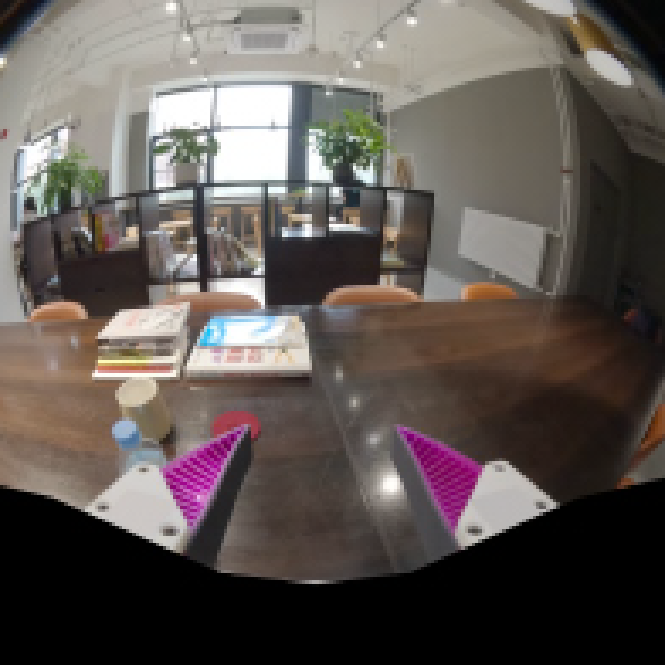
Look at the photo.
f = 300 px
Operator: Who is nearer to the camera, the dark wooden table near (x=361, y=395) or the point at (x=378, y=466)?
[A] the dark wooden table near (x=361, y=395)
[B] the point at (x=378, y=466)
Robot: [B] the point at (x=378, y=466)
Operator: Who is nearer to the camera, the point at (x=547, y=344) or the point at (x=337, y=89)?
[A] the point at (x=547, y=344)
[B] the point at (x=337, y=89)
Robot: [A] the point at (x=547, y=344)
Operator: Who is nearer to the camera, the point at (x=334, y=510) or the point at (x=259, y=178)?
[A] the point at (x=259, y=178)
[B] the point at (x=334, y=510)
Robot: [B] the point at (x=334, y=510)
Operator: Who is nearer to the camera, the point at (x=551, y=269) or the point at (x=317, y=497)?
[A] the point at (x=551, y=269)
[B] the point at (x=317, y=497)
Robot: [B] the point at (x=317, y=497)
